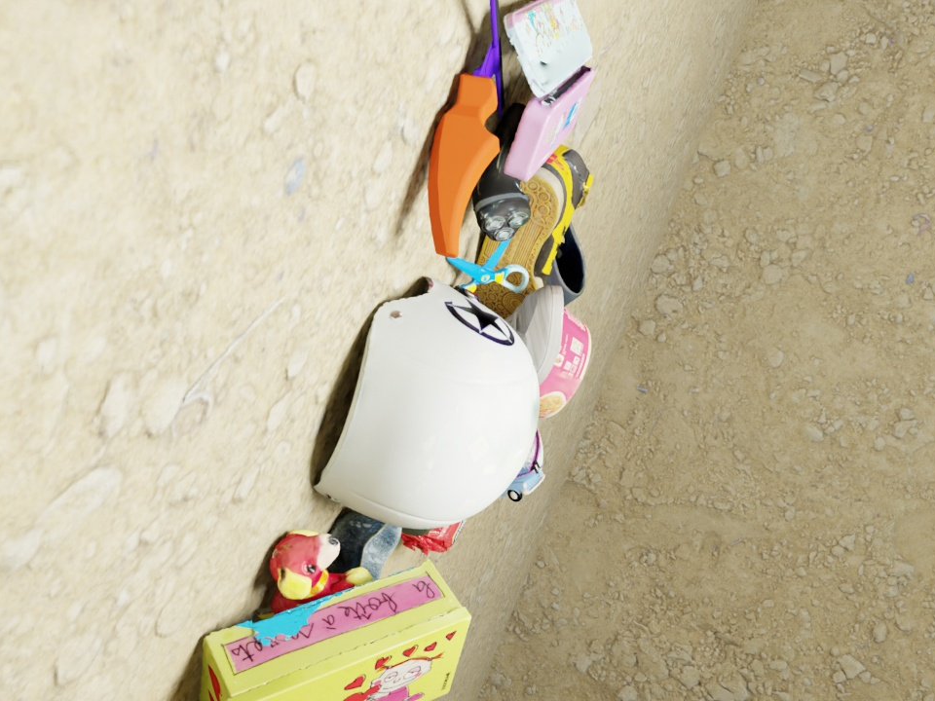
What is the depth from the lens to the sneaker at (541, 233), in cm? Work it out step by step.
Edges: (578, 152), (565, 302)
Physical size across the view ≈ 17.4 cm
Apparent size = sqrt((578 - 565)^2 + (302 - 152)^2) = 151 px
Focal length ≈ 890 px
Depth = focal length * physical size / apparent size = 890 * 17.4 / 151 = 102.6 cm
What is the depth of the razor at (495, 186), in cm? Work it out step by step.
Edges: (505, 110), (511, 237)
Physical size across the view ≈ 12.6 cm
Apparent size = sqrt((511 - 505)^2 + (237 - 110)^2) = 127 px
Depth = focal length * physical size / apparent size = 890 * 12.6 / 127 = 88.3 cm
